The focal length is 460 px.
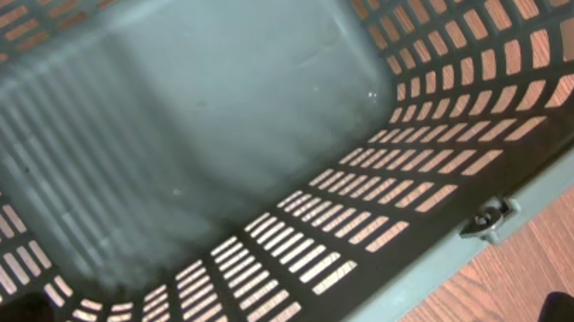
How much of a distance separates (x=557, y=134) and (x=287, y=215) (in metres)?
0.21

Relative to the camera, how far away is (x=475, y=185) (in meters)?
0.24

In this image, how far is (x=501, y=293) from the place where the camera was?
535 mm

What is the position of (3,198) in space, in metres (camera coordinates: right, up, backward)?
(-0.228, -0.030, -0.369)

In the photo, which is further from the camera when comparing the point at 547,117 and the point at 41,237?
the point at 41,237

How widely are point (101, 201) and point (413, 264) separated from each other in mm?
298

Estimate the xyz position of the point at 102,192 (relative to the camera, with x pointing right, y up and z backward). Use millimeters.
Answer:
(-164, -28, -409)

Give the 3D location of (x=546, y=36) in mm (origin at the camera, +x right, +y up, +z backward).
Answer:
(169, 81, -295)

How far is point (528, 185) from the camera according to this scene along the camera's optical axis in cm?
21.6

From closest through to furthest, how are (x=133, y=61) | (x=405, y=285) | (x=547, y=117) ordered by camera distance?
(x=405, y=285), (x=547, y=117), (x=133, y=61)

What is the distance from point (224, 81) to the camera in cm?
43.8

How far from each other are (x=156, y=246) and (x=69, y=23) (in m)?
0.21

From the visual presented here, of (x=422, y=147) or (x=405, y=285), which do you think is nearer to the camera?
(x=405, y=285)

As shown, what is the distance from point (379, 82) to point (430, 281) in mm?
294

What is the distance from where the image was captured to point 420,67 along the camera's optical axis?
16.51 inches

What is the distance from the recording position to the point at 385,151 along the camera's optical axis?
15.30 inches

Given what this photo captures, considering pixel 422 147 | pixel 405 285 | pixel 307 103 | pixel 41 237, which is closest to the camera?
pixel 405 285

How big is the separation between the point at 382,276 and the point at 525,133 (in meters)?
0.13

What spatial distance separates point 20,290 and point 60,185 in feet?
0.37

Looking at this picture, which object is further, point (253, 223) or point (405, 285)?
point (253, 223)

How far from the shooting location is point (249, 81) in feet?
1.46

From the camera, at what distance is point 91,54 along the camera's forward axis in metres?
0.41

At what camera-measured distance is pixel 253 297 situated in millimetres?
277
